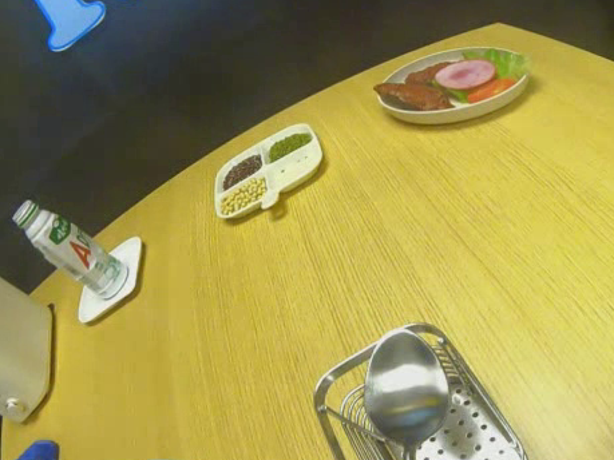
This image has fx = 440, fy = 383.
Say whether the spot at pixel column 393, row 201 sits closer to the lens than the wooden counter at column 593, row 217 does. Write 1 for yes and 0 for no. -> 0
the spot at pixel column 399, row 181 vs the spot at pixel column 416, row 431, which is further away -> The spot at pixel column 399, row 181.
Tell me the distance from the camera to the spot at pixel column 379, row 4. In cm, please. -> 75.4 centimeters.
